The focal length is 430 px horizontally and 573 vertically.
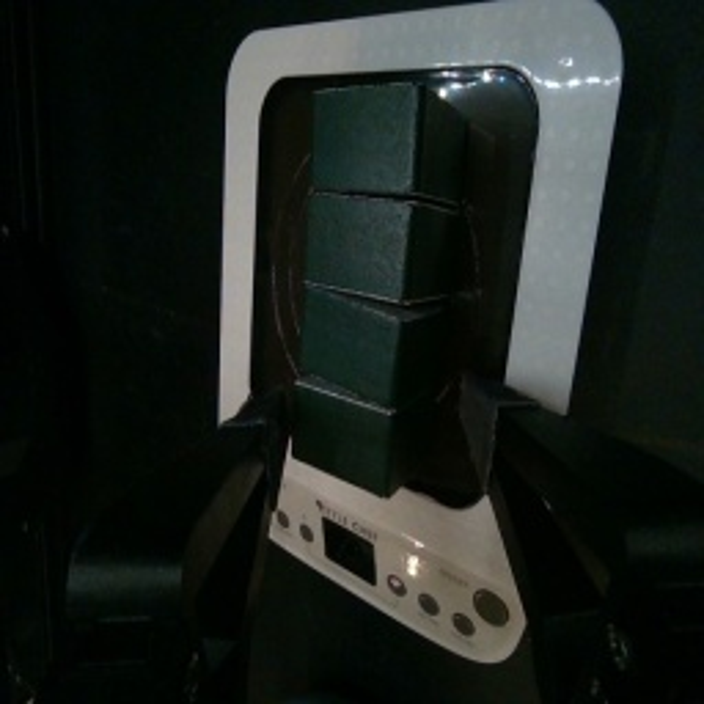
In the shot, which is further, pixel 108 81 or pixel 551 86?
pixel 108 81

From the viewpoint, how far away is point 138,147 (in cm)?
26.8

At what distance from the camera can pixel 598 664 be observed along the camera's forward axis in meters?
0.079

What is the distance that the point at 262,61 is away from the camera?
184 millimetres

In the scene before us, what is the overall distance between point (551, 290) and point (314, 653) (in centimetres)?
20.9

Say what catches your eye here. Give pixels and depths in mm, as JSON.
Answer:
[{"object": "scale", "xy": [565, 166], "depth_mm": 131}]

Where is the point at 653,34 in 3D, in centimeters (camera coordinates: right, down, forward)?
(9.9, -7.8, 14.2)

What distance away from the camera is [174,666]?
0.067 metres

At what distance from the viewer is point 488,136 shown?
14.3 centimetres

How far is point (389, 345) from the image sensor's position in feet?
0.433

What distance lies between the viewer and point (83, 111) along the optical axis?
29.2 cm

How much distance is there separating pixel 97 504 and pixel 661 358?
1.221ft

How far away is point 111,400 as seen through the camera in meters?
0.310

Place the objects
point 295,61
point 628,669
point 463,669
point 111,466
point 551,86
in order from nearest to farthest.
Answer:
point 628,669 < point 551,86 < point 295,61 < point 463,669 < point 111,466

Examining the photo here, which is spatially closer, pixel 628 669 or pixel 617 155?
pixel 628 669

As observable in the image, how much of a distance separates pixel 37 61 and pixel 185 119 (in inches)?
5.55

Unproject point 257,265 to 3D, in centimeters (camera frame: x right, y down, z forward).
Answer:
(-4.6, -3.0, 20.3)

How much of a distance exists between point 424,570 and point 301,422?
0.073m
